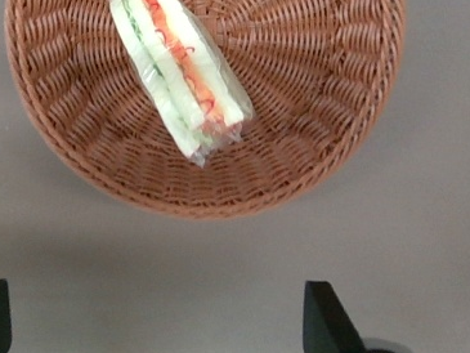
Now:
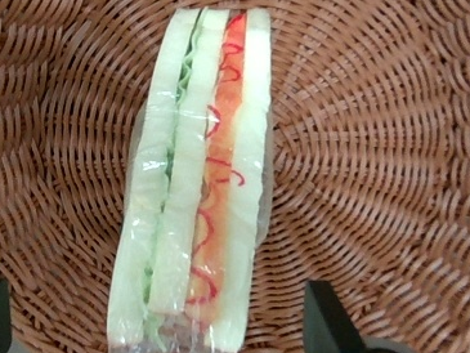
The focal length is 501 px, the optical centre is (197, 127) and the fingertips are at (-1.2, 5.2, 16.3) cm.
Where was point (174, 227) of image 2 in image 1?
[178, 91]
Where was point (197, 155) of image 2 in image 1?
[167, 55]
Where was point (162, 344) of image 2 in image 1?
[208, 138]
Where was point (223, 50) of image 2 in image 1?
out of view
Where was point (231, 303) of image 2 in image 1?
[223, 99]
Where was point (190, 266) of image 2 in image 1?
[196, 101]
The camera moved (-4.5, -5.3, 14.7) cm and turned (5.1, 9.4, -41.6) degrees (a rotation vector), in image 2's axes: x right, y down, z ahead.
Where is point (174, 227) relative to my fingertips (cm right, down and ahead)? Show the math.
In image 1: (178, 91)
Lens distortion: small
Corrected for the turn = (178, 91) rotated by (-5.1, -9.4, 41.6) degrees = (115, 99)
Shift in y = 99 - 227 = -128 px
Pixels from centre = 99 - 127 = -28 px
Depth = (focal length * move down - pixels from centre * move ahead) / shift = (501 * (-5.3) - (-28) * 14.7) / (-128) = (-2655.3 - (-411.6)) / (-128) = -2243.7 / (-128) = 17.5 cm
Right of the camera = (x - centre x) * depth / focal length = (174 - 197) * 17.5 / 501 = -0.8 cm
Down from the camera = (y - centre y) * depth / focal length = (227 - 127) * 17.5 / 501 = 3.5 cm
From the fingertips = (right, down, depth) - fingertips = (-0.8, 3.5, 17.5) - (-1.2, 5.2, 16.3) = (0.4, -1.7, 1.2) cm
Between the fingers? no
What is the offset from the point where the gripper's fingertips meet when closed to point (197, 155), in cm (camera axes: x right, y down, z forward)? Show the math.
In image 1: (167, 55)
Lens distortion: small
Corrected for the turn = (167, 55) rotated by (-5.1, -9.4, 41.6) degrees = (132, 65)
Shift in y = 65 - 155 = -90 px
Pixels from centre = 65 - 127 = -62 px
Depth = (focal length * move down - pixels from centre * move ahead) / shift = (501 * (-5.3) - (-62) * 14.7) / (-90) = (-2655.3 - (-911.4)) / (-90) = -1743.9 / (-90) = 19.4 cm
Right of the camera = (x - centre x) * depth / focal length = (197 - 197) * 19.4 / 501 = 0.0 cm
Down from the camera = (y - centre y) * depth / focal length = (155 - 127) * 19.4 / 501 = 1.1 cm
From the fingertips = (right, down, depth) - fingertips = (0.0, 1.1, 19.4) - (-1.2, 5.2, 16.3) = (1.2, -4.1, 3.1) cm
Between the fingers? no
